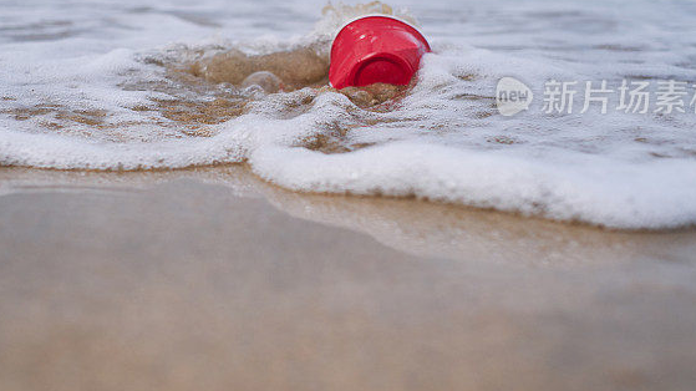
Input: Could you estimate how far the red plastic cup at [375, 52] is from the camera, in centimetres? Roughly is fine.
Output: Somewhere near 79 cm.
